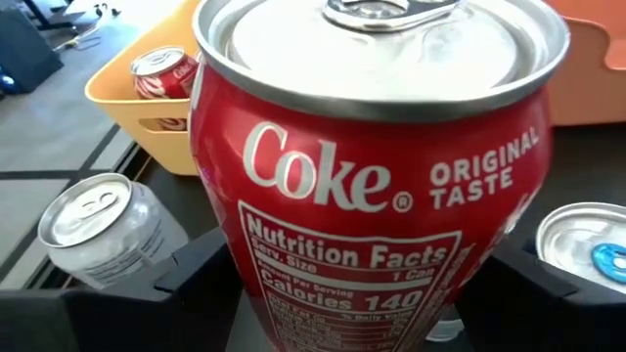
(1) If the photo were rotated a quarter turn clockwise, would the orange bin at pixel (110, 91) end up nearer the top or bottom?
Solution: top
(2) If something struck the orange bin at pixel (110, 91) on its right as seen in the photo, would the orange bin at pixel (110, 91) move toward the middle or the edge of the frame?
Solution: the edge
